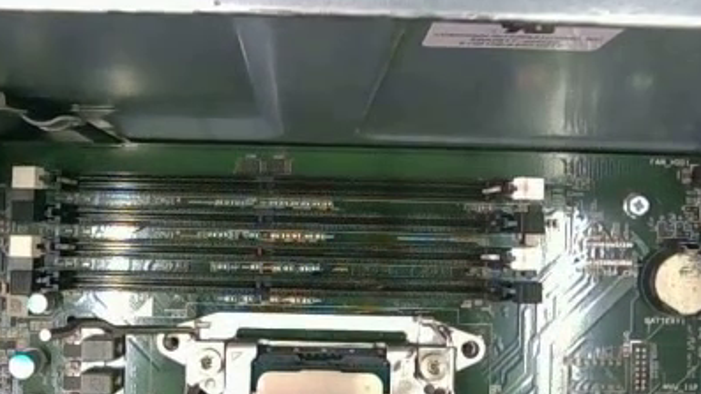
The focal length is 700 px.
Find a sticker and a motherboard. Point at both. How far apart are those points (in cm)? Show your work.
Sticker: pixel (444, 36), depth ≈ 11.5 cm
Motherboard: pixel (90, 356), depth ≈ 21.8 cm
Offset across the image ≈ 11.4 cm
Depth offset = 21.8 - 11.5 = 10.3 cm
Distance = sqrt(offset across the image^2 + depth offset^2) = sqrt(11.4^2 + 10.3^2) = 15.4 cm
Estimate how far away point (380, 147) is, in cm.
22.4
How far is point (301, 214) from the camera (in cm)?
22.3
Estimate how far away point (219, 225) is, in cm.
22.3
